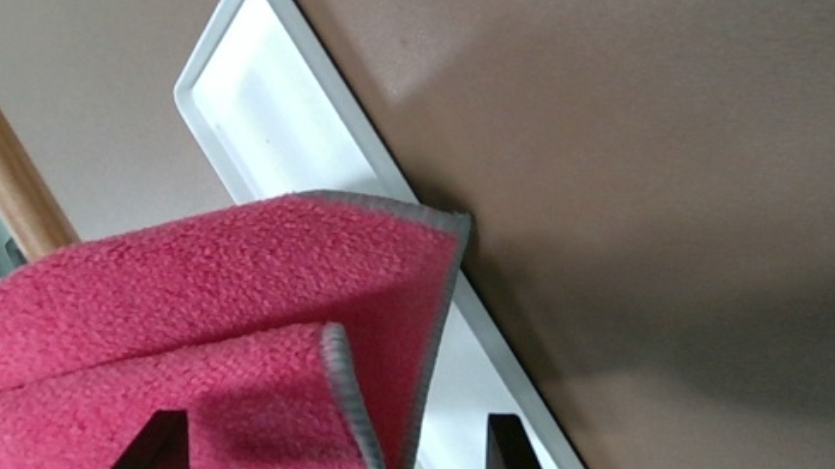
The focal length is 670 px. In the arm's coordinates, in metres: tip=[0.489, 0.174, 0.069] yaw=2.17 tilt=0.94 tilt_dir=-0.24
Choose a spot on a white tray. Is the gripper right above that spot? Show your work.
White tray: pixel (264, 101)
Spot straight below the gripper: (336, 437)
Offset right in the image ≈ -0.115 m
Offset up in the image ≈ 0.020 m
Image right, in the arm's axes = (cos(yaw), sin(yaw)) = (cos(2.17), sin(2.17)) = (-0.564, 0.826)
Image up, in the arm's axes = (-sin(yaw), cos(yaw)) = (-0.826, -0.564)
Move = offset right × image right + offset up × image up = -0.115 × (-0.564, 0.826) + 0.020 × (-0.826, -0.564) = (0.048, -0.106) m
Goal = tip + move = (0.489, 0.174) + (0.048, -0.106) = (0.537, 0.068) m
Distance to move = √(0.048² + (-0.106)²) = 0.116 m
Lined up (within 0.02 m)? 0.116 ≥ 0.02, so no
